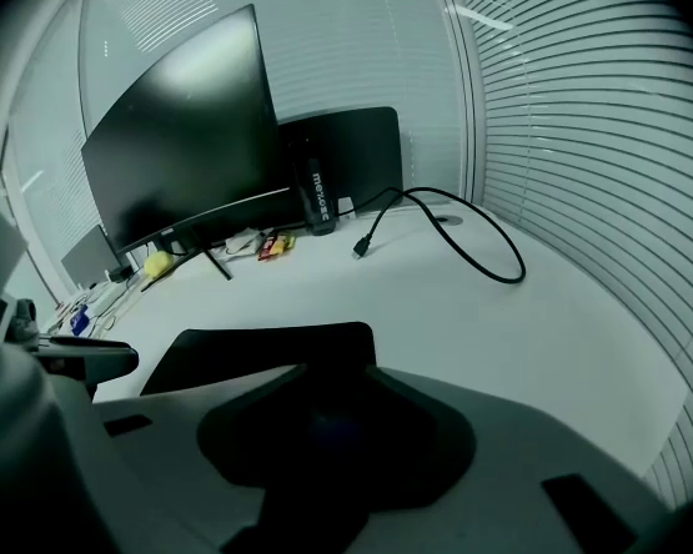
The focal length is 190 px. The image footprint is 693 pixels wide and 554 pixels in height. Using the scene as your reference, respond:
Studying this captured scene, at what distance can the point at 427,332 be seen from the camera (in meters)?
0.165

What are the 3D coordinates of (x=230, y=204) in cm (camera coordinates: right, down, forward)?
(-19.8, -12.6, 28.0)

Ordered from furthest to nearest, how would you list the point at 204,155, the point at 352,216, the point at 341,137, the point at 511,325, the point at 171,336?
the point at 352,216, the point at 341,137, the point at 204,155, the point at 171,336, the point at 511,325

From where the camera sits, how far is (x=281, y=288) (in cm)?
25.9

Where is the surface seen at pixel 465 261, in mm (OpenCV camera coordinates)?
(168, -22, 243)

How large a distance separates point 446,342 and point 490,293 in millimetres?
92

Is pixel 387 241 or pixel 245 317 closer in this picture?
pixel 245 317

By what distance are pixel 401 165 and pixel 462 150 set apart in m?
0.194

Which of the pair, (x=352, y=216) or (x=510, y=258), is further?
(x=352, y=216)

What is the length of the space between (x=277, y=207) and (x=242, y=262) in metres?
0.166

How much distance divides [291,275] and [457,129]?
0.531m

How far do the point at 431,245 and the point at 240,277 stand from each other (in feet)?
1.083

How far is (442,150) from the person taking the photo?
15.91 inches

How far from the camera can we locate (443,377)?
0.127m

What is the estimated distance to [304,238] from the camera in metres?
0.401

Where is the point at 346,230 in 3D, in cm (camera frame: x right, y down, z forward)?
(0.0, -10.1, 39.9)

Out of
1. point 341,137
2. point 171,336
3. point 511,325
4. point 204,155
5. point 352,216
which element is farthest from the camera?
point 352,216

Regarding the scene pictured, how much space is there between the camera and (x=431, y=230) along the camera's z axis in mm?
339

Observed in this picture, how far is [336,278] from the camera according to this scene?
0.847 feet

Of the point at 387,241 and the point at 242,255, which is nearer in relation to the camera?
the point at 387,241

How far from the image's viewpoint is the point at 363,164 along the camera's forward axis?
14.96 inches

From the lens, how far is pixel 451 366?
134 mm

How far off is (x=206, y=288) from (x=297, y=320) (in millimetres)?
221
